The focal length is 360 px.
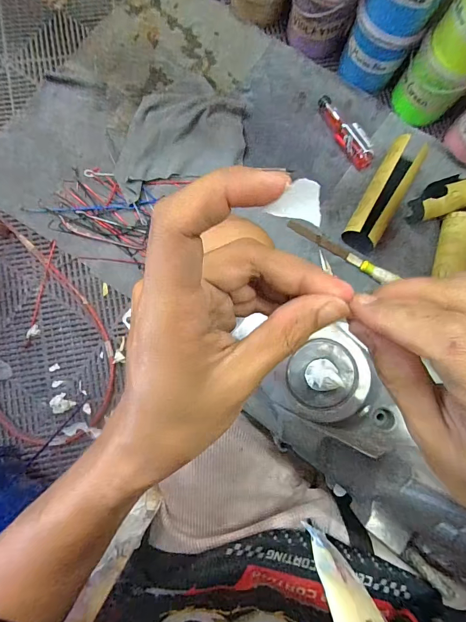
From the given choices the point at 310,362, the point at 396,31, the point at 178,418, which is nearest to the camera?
the point at 178,418

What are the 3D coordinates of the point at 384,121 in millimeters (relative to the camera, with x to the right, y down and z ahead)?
(391, -490, 935)

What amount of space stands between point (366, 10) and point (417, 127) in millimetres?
300

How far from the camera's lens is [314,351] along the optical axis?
0.296m

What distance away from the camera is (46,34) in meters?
0.887

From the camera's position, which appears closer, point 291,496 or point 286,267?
point 286,267

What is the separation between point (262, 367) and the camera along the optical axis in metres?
0.160

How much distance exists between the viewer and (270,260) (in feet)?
0.534

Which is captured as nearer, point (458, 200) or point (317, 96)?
point (458, 200)

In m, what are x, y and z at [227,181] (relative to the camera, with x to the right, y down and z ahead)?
(-0.002, -0.043, 0.120)

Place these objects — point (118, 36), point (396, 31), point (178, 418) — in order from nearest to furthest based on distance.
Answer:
point (178, 418) → point (396, 31) → point (118, 36)

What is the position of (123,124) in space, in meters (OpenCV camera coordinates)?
(-0.260, -0.444, 0.861)

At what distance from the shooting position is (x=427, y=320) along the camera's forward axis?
0.136 meters

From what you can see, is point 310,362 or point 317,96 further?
point 317,96

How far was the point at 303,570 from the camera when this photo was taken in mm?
329

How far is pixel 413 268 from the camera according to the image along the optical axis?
0.902 meters

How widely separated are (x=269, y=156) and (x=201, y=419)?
2.803ft

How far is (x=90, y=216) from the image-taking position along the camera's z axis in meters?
0.840

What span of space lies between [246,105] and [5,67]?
0.587m

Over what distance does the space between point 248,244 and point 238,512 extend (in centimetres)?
29.8

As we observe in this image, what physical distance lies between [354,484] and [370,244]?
608mm

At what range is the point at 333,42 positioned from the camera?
0.905 metres

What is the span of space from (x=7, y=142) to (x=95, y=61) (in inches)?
11.41
